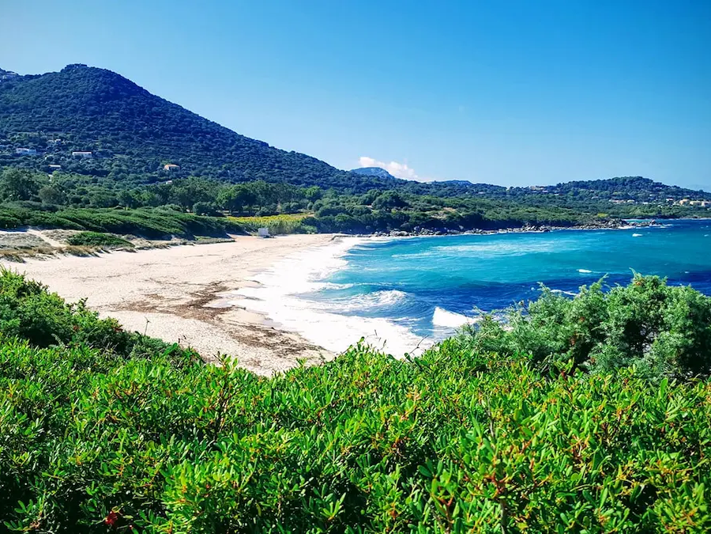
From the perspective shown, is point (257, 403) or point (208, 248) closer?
point (257, 403)

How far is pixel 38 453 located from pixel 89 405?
0.50 meters

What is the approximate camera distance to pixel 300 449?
2432mm

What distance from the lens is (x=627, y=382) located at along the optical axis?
13.1 ft

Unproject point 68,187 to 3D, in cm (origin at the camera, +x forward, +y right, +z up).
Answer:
(7661, -5247, 1453)

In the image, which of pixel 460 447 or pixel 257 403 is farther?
pixel 257 403

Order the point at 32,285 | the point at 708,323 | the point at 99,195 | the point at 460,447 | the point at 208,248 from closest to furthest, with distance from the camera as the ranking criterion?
the point at 460,447 < the point at 708,323 < the point at 32,285 < the point at 208,248 < the point at 99,195

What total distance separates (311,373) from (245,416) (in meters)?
1.46

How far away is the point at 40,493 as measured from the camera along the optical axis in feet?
7.41

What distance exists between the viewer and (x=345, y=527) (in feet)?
7.00

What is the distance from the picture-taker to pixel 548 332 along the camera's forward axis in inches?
355

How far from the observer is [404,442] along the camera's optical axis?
2.64 m

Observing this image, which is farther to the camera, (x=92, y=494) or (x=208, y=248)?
(x=208, y=248)

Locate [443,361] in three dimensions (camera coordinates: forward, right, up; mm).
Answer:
(5351, 1056, -1152)

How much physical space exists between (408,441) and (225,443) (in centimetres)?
108

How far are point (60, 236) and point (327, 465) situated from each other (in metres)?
40.6

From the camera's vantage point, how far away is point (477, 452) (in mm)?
2103

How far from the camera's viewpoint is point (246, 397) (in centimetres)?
325

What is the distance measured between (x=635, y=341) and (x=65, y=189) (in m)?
81.4

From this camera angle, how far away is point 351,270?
37.7 meters

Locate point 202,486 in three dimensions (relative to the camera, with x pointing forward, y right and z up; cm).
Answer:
(197, -71, -101)

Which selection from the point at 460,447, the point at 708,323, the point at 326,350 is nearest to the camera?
the point at 460,447

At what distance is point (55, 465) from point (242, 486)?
3.91 ft
